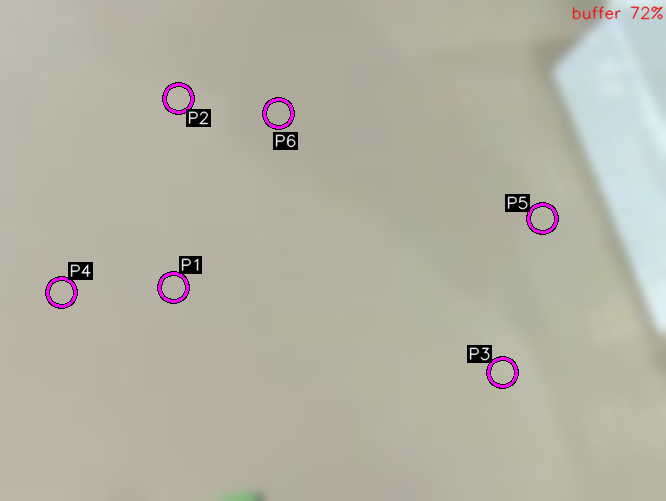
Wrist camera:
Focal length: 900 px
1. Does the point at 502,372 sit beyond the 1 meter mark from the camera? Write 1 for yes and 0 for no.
0
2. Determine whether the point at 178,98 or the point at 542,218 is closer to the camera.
the point at 178,98
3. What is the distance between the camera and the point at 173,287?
0.43 meters
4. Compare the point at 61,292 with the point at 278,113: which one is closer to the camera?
the point at 61,292
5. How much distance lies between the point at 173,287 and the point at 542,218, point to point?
0.24 meters
